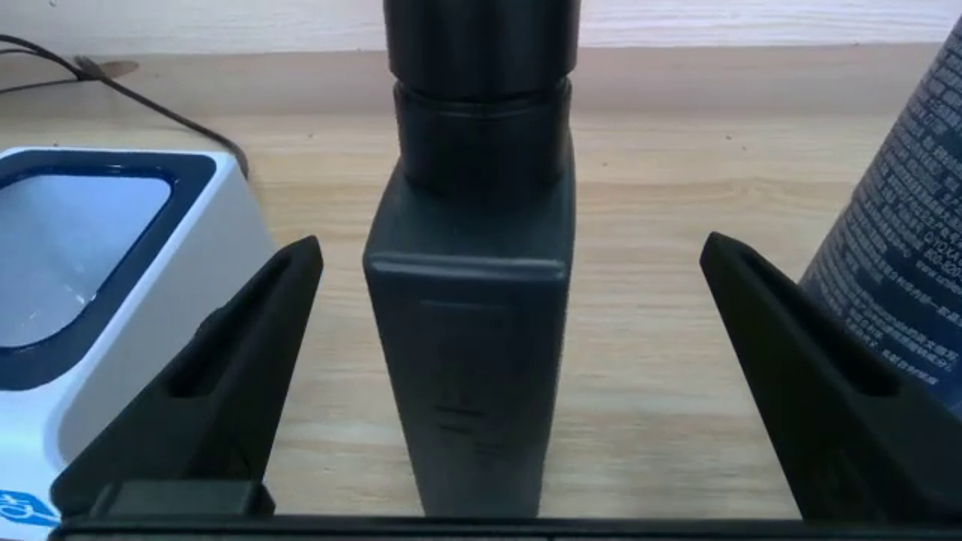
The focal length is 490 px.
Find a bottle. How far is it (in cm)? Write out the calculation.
Pixel: (480, 301)
Edges: (364, 255), (571, 259)
Size in pixels = sqrt((571 - 364)^2 + (259 - 255)^2) = 207 px
Actual size ≈ 3.2 cm
Distance from the camera = focal length * actual size / size in pixels = 490 * 3.2 / 207 = 7.6 cm
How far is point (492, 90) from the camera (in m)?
0.068
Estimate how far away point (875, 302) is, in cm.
12.0
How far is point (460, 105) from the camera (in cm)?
7.1
